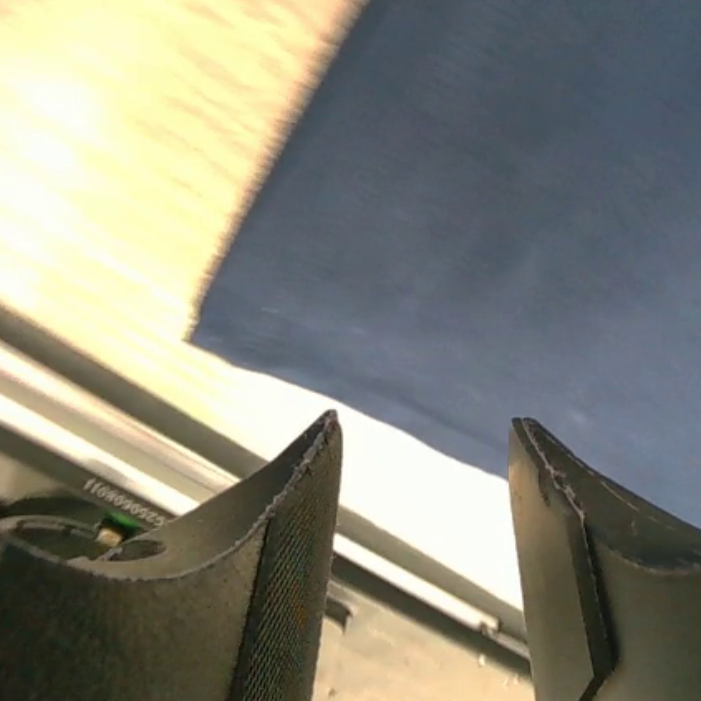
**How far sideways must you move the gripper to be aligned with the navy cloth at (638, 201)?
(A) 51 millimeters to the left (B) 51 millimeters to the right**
(B) 51 millimeters to the right

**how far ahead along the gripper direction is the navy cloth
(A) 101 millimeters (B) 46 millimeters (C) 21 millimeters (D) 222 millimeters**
(B) 46 millimeters

